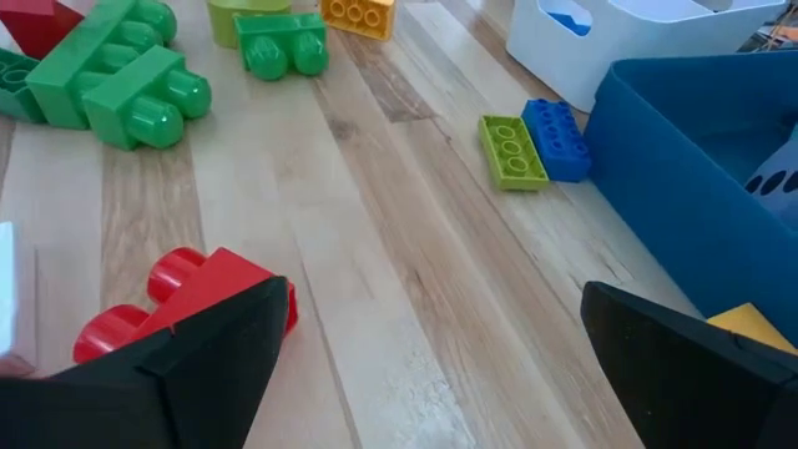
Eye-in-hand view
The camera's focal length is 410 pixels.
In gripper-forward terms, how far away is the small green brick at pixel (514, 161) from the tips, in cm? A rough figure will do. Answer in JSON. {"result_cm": 17}
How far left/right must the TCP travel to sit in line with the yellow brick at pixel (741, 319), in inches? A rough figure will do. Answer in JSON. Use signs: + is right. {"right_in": 6}
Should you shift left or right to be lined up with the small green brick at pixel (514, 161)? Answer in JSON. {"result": "right"}
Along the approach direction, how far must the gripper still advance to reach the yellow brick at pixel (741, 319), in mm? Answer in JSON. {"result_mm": 64}
